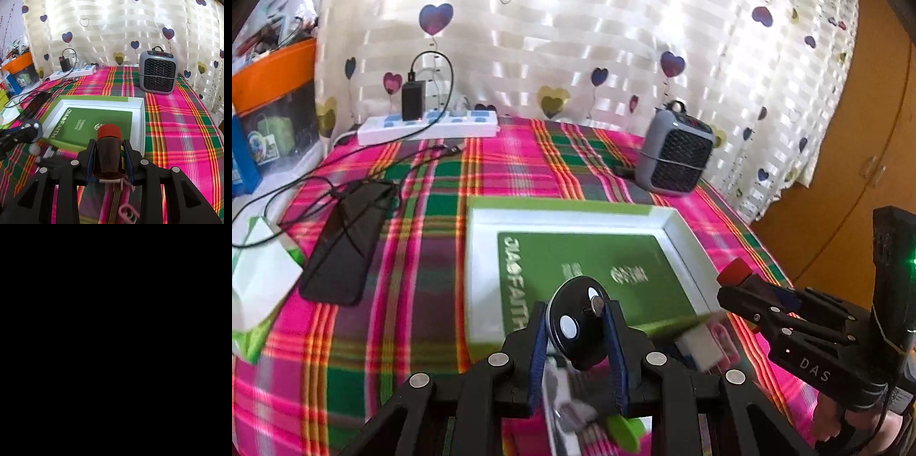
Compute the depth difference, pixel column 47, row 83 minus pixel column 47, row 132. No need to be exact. 24 centimetres.
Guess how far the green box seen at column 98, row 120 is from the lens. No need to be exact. 25 centimetres.
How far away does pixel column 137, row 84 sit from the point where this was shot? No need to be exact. 36 centimetres.
